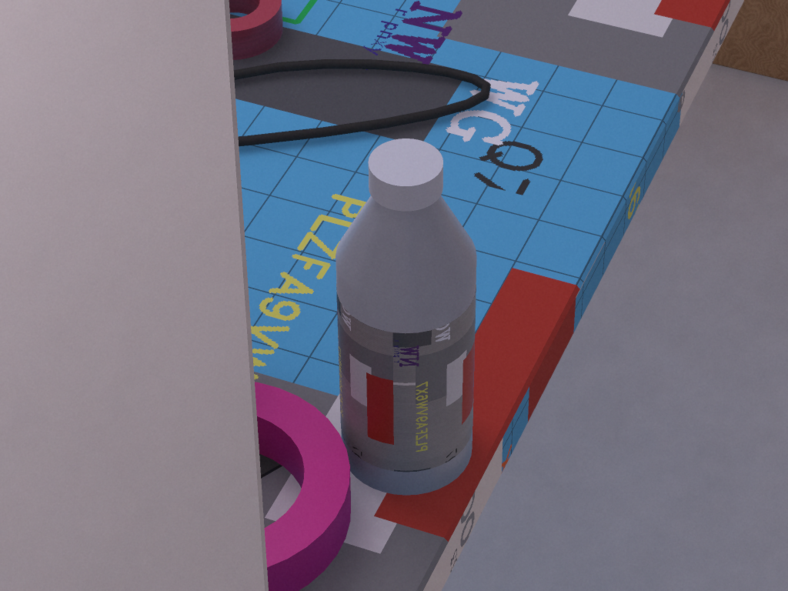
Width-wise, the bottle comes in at 58 mm.
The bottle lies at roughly 941 mm from the camera.
